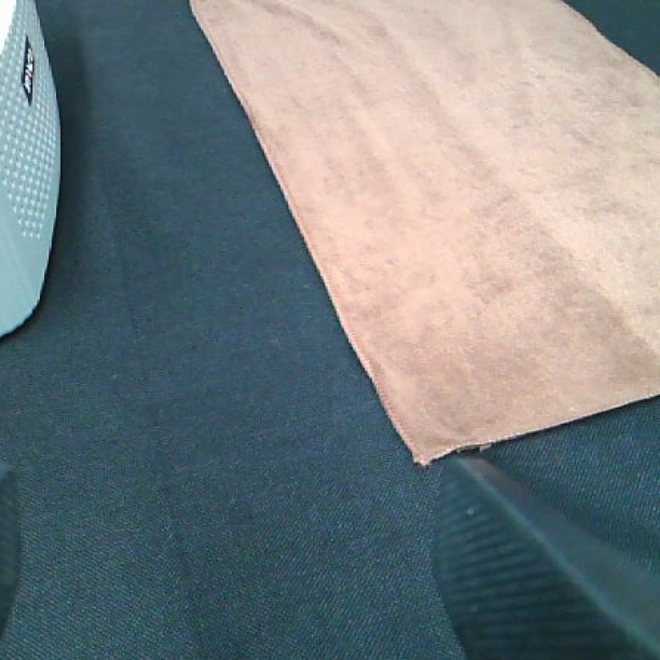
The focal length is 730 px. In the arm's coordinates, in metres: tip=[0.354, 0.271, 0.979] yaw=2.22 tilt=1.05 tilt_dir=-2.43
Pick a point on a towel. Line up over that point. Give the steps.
Towel: pixel (465, 194)
Where the gripper would land: below the image
Offset right in the image ≈ 0.150 m
Offset up in the image ≈ 0.346 m
Image right, in the arm's axes = (cos(yaw), sin(yaw)) = (cos(2.22), sin(2.22)) = (-0.605, 0.797)
Image up, in the arm's axes = (-sin(yaw), cos(yaw)) = (-0.797, -0.605)
Move = offset right · image right + offset up · image up = 0.150 · (-0.605, 0.797) + 0.346 · (-0.797, -0.605) = (-0.367, -0.090) m
New position = tip + move = (0.354, 0.271) + (-0.367, -0.090) = (-0.013, 0.181) m
Distance to move = √((-0.367)² + (-0.090)²) = 0.378 m
Lined up already (within 0.02 m)? 0.378 ≥ 0.02, so no
